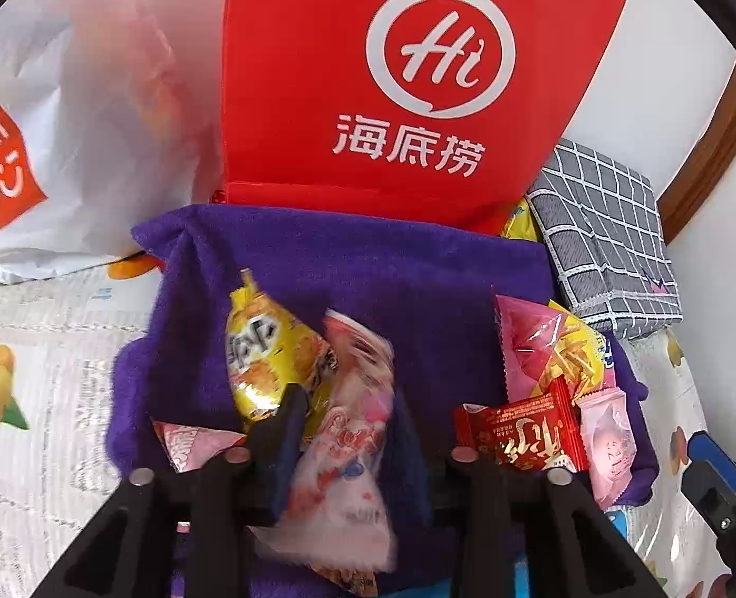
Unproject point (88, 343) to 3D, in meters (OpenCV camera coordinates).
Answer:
(-0.169, 0.025, 0.141)

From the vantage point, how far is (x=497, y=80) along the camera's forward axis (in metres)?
0.144

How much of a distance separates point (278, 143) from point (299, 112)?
0.023m

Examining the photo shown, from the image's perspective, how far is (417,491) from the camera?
7.1 cm

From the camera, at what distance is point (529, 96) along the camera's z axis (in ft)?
0.502

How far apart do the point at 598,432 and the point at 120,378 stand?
0.843 feet

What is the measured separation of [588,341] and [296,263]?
7.57 inches

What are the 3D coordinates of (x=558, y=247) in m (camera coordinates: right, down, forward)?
(0.158, -0.044, 0.234)

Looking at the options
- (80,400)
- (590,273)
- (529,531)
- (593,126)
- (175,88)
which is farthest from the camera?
(593,126)

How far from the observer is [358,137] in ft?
0.562

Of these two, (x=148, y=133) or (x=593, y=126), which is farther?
(x=593, y=126)

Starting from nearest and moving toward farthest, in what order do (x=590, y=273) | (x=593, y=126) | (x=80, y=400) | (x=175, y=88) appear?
(x=80, y=400) < (x=175, y=88) < (x=590, y=273) < (x=593, y=126)

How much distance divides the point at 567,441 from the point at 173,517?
6.94 inches

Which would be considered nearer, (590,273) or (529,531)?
(529,531)

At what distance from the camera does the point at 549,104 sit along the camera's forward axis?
0.158 m

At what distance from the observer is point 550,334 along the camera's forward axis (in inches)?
7.02

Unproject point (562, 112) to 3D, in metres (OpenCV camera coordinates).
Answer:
(0.133, -0.126, 0.163)

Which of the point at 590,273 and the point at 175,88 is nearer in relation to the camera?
the point at 175,88

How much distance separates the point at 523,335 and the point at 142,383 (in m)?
0.207

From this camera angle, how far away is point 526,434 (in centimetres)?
14.3

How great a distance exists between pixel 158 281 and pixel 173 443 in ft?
0.393

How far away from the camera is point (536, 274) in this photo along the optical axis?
9.67 inches

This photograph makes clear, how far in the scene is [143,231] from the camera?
15.8cm
